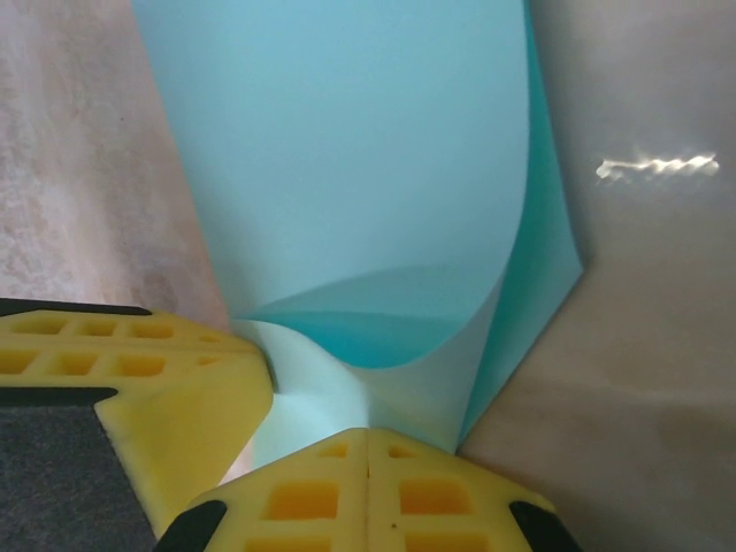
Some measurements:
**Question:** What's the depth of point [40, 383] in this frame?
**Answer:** approximately 8.0 cm

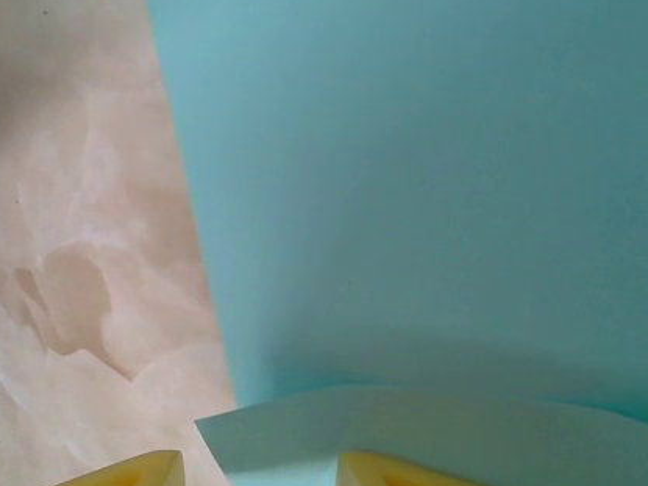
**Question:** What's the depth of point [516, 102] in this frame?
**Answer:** approximately 6.7 cm

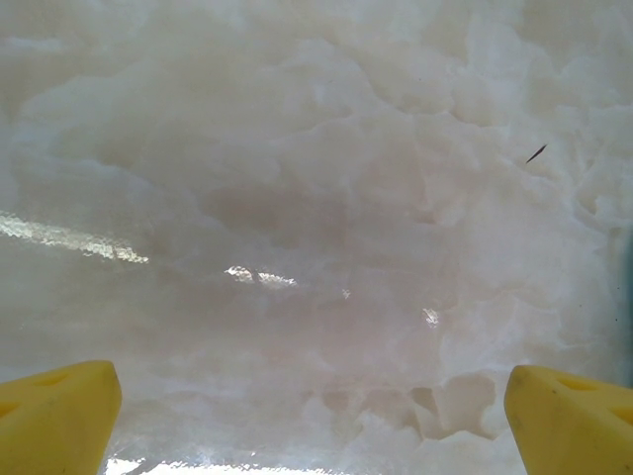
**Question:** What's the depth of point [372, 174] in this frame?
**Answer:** approximately 14.3 cm

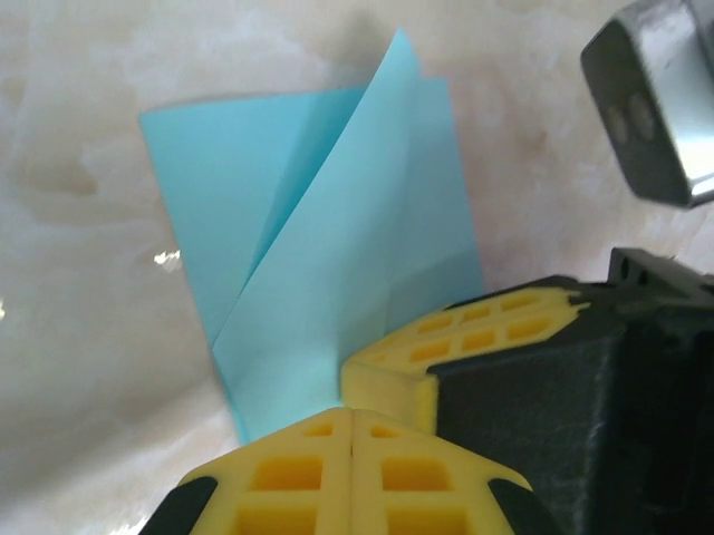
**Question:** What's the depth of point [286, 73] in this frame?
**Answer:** approximately 11.3 cm

